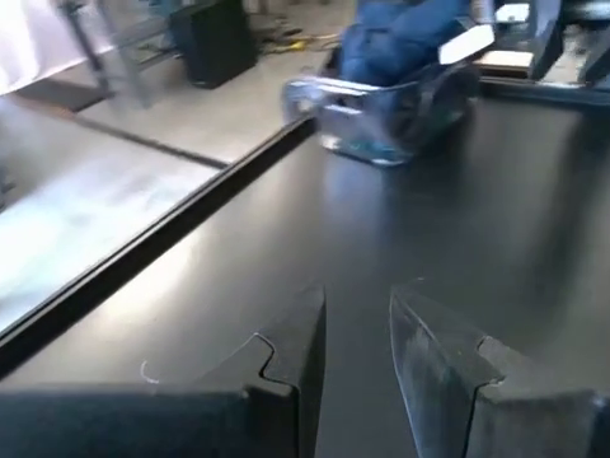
Depth-wise, of the surface at (80, 328) and the surface at (9, 20), the nearer is the surface at (80, 328).
From the lens, the surface at (116, 29) is about 11.1 ft away.
The depth of the surface at (320, 24) is 13.9 ft.
From where the picture was taken, the surface at (287, 33) is about 13.8 ft away.
The estimated distance from the surface at (116, 29) to the surface at (287, 33) is 5.3 ft.
The depth of the surface at (234, 83) is 11.6 ft.
